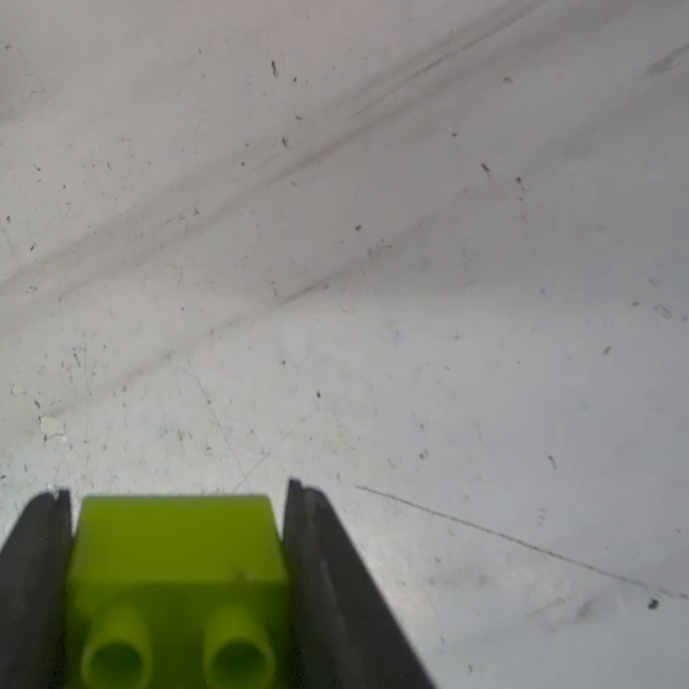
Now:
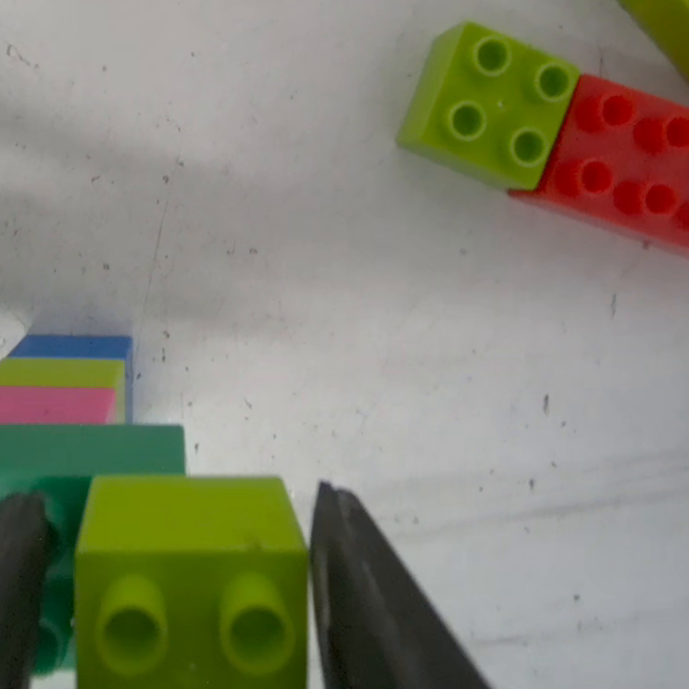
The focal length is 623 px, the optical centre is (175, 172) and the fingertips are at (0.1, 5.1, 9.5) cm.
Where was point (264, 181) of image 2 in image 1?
out of view
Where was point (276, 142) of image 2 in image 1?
out of view
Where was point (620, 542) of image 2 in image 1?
[381, 163]
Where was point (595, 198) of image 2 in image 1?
out of view
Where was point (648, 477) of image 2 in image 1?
[386, 95]
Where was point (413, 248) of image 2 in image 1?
out of view
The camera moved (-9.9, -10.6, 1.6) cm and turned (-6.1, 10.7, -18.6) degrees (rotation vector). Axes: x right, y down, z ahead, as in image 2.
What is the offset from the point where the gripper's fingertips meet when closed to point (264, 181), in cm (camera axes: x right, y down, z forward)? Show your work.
Match in image 1: out of view, so can't triangulate
Depth by eye ≈ 18.0 cm
Right of the camera = (x - centre x) · depth / focal length = (264 - 175) · 18.0 / 623 = 2.6 cm
Down from the camera = (y - centre y) · depth / focal length = (181 - 172) · 18.0 / 623 = 0.3 cm
Offset = (right, down, depth) - fingertips = (2.6, 0.3, 18.0) - (0.1, 5.1, 9.5) = (2.5, -4.8, 8.5) cm
Between the fingers? no
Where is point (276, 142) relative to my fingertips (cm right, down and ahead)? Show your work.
Match in image 1: out of view, so can't triangulate
Depth by eye ≈ 18.0 cm
Right of the camera = (x - centre x) · depth / focal length = (276 - 175) · 18.0 / 623 = 2.9 cm
Down from the camera = (y - centre y) · depth / focal length = (142 - 172) · 18.0 / 623 = -0.9 cm
Offset = (right, down, depth) - fingertips = (2.9, -0.9, 18.0) - (0.1, 5.1, 9.5) = (2.8, -6.0, 8.5) cm
Between the fingers? no
